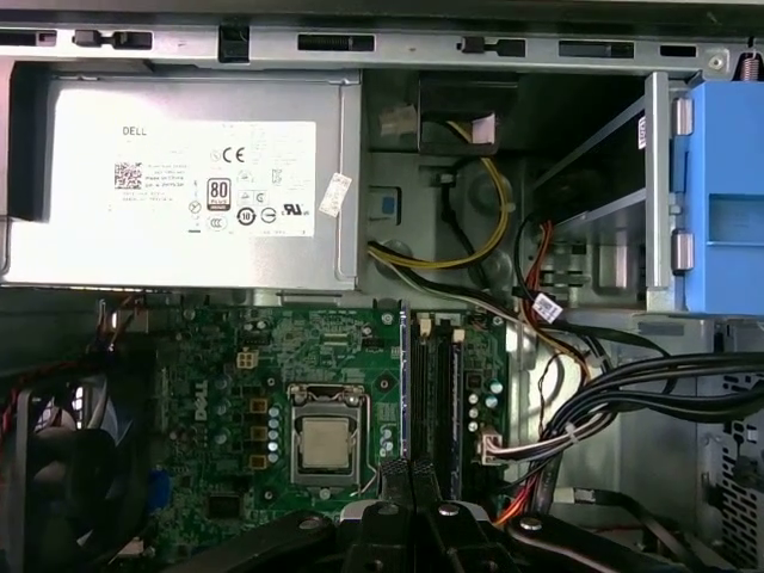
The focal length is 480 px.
How long is the CPU socket seen at x=327, y=414 in reality? Tell me briefly. The span of the CPU socket seen at x=327, y=414 along its longest direction is 6.5 centimeters.
To pick up the CPU socket seen at x=327, y=414, how wide is it across? Tell me briefly. Edge to edge, the CPU socket seen at x=327, y=414 spans 4.4 centimeters.
